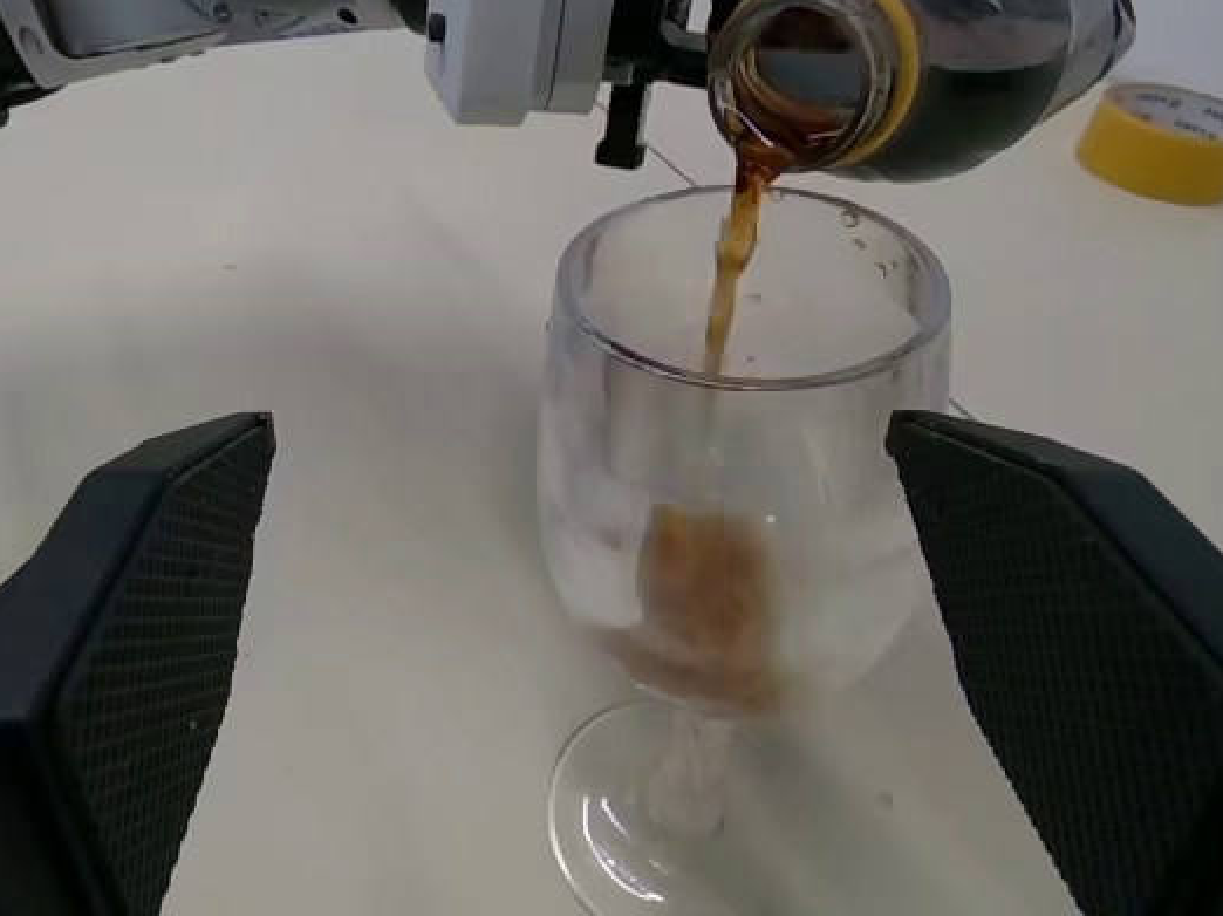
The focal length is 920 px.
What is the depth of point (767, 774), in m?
0.250
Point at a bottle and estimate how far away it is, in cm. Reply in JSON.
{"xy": [903, 24], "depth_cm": 13.6}
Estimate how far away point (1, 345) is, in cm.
37.3
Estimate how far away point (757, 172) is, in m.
0.161
